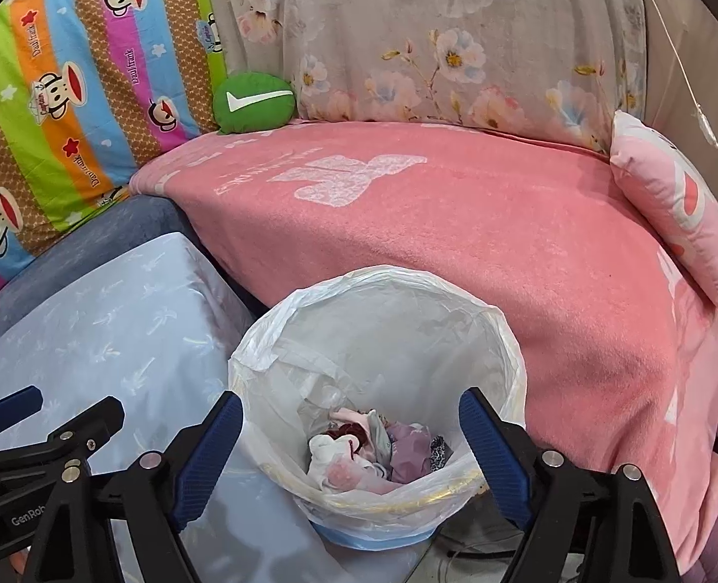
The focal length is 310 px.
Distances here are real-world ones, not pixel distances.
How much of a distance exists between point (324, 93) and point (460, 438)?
46.48 inches

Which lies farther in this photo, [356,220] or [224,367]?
[356,220]

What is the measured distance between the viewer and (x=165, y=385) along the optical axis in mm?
258

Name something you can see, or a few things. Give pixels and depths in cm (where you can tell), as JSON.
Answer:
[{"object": "green round cushion", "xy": [256, 103], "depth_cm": 106.4}, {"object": "pink pillow", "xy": [675, 202]}, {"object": "pink blanket", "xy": [477, 237], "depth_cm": 34.9}, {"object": "tiled floor", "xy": [456, 582]}, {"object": "white plastic bag", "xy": [507, 344], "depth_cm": 25.1}, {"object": "striped monkey-print quilt", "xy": [55, 100]}]

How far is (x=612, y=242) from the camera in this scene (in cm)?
32.9

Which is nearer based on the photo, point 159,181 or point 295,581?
point 295,581

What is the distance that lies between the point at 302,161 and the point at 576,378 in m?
0.631

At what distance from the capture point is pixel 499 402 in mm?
240

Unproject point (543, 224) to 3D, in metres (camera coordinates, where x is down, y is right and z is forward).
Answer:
(-0.094, 0.247, 0.365)

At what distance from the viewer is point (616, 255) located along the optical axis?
1.007 ft

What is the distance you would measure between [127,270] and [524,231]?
62.4 centimetres

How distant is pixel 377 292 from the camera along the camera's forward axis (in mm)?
351

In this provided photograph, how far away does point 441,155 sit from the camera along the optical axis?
0.595 m

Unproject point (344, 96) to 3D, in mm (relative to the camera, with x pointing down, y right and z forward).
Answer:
(-725, -49, 1007)

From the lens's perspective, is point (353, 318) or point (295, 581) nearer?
point (295, 581)

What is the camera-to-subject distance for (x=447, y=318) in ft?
1.077

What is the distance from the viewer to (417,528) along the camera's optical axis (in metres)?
0.192

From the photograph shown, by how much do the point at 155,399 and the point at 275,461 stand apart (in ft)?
0.502
